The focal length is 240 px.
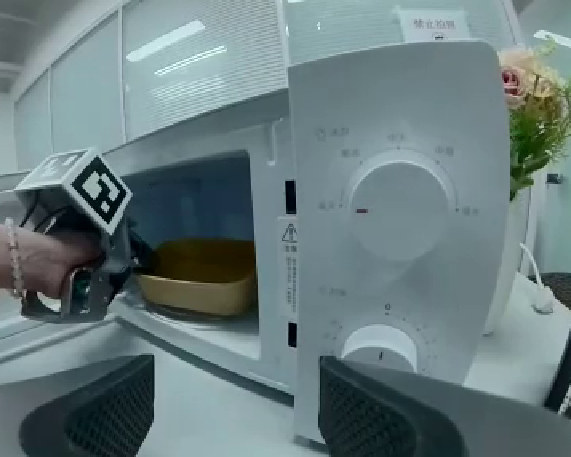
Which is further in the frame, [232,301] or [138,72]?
[138,72]

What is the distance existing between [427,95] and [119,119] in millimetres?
1791

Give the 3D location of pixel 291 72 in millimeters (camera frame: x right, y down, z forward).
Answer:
(6, -76, 110)

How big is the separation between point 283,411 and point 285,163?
0.21 m

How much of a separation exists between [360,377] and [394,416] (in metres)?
0.02

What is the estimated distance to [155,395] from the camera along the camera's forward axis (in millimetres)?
190

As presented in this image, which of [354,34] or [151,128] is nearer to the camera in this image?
[354,34]

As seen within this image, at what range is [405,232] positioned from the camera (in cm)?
9.1

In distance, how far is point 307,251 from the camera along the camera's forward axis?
12.6 cm

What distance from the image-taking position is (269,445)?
15.4 cm

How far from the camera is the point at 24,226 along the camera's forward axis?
0.15 meters

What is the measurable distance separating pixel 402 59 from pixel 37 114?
3.04 meters

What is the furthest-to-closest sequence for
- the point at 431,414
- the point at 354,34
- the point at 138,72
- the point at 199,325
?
the point at 138,72, the point at 354,34, the point at 199,325, the point at 431,414

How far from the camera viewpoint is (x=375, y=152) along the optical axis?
10.3 cm

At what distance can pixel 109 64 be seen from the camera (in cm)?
122.9

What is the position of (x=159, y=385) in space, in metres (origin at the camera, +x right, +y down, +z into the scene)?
(-0.127, 0.169, 0.203)

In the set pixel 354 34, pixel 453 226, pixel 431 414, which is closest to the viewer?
pixel 431 414

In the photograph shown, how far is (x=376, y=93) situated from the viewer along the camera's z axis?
0.319ft

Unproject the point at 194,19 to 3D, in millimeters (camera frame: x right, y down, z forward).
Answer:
(-448, -1199, 1071)

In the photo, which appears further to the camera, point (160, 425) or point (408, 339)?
point (160, 425)

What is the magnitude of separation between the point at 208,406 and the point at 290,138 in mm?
239

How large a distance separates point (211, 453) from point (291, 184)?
0.21 m

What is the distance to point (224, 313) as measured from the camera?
26.0cm
